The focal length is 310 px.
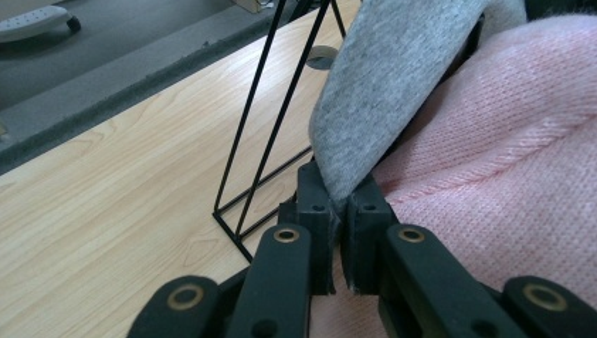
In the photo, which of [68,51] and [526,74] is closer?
[526,74]

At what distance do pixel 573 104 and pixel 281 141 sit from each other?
0.24 metres

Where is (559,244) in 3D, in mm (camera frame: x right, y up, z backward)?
(60, -17, -70)

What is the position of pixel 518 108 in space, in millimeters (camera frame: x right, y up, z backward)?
(60, 17, -83)

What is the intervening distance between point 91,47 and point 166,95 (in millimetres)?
1332

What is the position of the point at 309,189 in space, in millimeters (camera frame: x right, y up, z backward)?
(3, -6, -92)

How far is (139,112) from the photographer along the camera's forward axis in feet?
1.06

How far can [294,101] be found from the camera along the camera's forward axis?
335 millimetres

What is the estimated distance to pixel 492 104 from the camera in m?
0.09

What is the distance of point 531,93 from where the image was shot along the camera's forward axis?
0.08 m

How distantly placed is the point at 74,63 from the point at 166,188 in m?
1.38

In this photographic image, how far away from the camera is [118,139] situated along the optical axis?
0.30 metres

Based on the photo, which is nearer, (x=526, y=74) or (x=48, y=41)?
(x=526, y=74)

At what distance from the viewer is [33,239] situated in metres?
0.24

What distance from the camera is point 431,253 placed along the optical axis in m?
0.06

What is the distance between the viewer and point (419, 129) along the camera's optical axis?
91 mm

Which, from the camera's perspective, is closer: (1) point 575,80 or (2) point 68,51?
(1) point 575,80

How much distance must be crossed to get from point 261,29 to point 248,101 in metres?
1.40

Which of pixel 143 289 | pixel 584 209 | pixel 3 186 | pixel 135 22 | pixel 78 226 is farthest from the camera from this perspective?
pixel 135 22

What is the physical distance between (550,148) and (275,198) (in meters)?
0.21

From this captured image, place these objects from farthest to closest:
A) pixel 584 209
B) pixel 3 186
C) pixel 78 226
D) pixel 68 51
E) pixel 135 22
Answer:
pixel 135 22 → pixel 68 51 → pixel 3 186 → pixel 78 226 → pixel 584 209

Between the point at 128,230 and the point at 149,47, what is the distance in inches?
52.73

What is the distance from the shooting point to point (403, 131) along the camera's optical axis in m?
0.10
